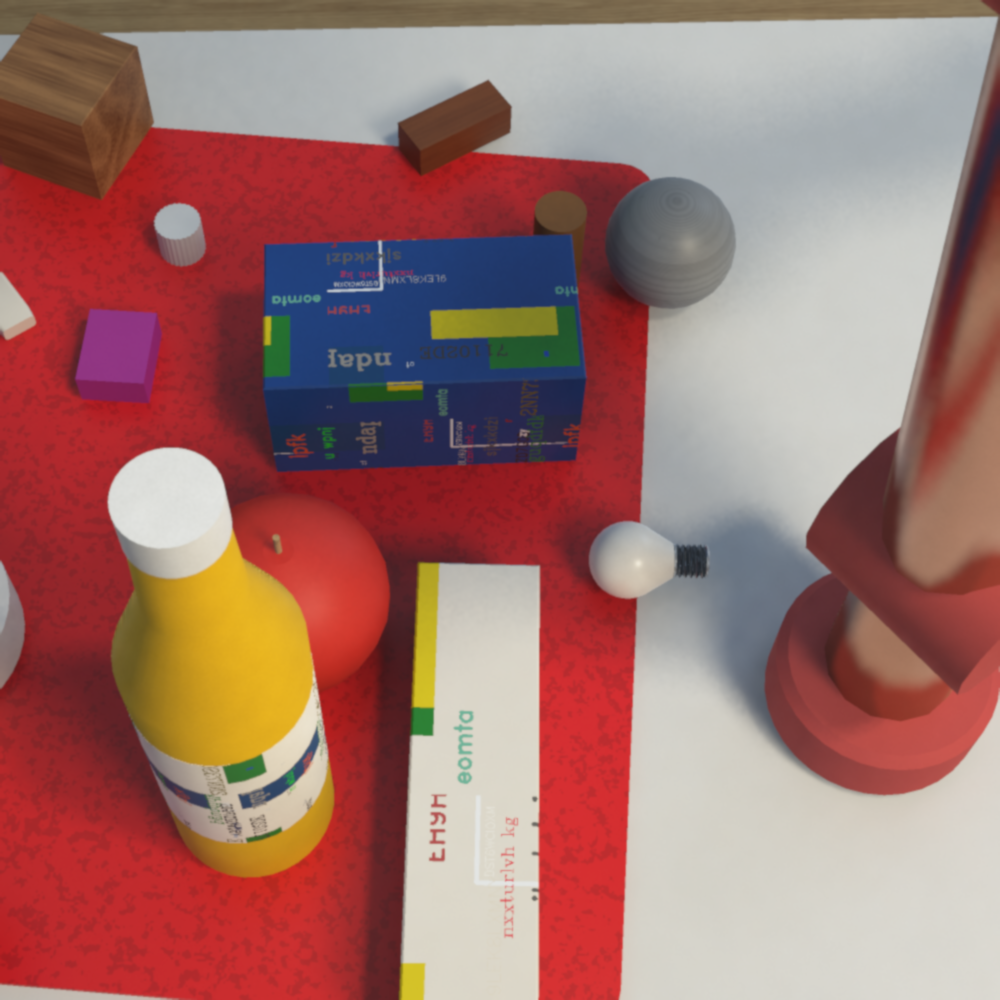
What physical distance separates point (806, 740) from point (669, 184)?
24.4 cm

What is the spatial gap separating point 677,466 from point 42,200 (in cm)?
31.5

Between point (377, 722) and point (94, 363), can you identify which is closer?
point (377, 722)

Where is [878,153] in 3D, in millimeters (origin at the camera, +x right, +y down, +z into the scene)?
(180, -165, 811)

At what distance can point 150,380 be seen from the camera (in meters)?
0.73

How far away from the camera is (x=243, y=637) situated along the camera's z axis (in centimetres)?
49.0

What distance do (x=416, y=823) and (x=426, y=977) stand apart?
54 mm

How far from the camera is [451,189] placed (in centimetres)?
79.0

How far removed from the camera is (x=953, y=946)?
0.62 m

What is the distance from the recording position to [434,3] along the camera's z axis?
6.979 ft

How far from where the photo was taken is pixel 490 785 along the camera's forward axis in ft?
2.00

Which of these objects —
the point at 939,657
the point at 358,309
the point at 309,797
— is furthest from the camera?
the point at 358,309

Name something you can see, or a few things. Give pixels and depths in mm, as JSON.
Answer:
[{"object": "block", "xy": [71, 105], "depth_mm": 742}]

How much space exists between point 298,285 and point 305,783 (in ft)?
0.69

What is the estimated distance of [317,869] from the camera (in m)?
0.63

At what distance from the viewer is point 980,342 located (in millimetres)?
394

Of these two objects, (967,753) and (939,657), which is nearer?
(939,657)

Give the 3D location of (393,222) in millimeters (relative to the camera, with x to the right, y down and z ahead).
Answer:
(-49, -127, 780)
